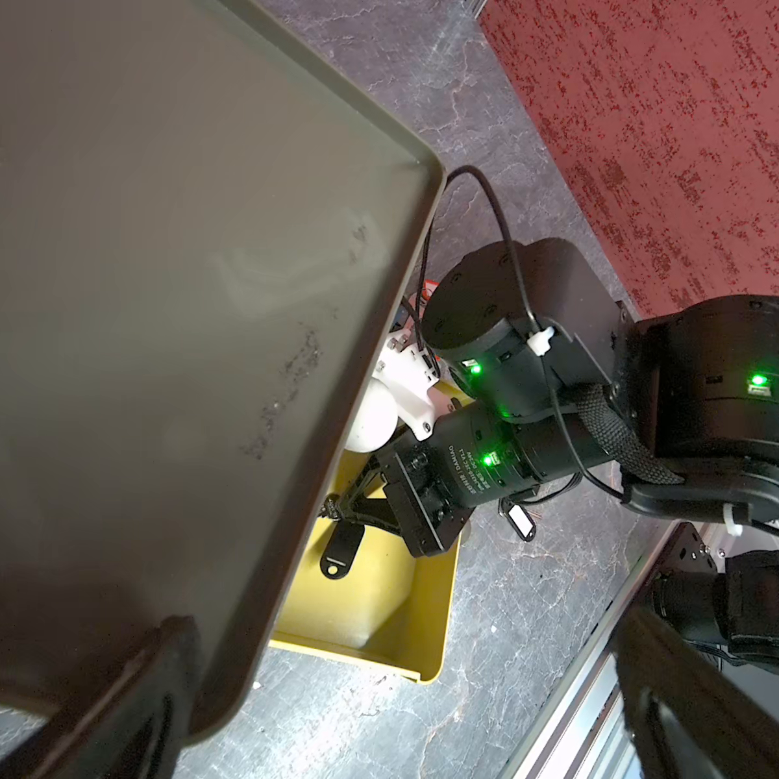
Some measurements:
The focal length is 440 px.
- Which way is the black tag from the gripper, left or right?
- Left.
- What's the approach distance from the fingertips to the black tag in inches? Round it. Don't use digits.
- Seven inches.
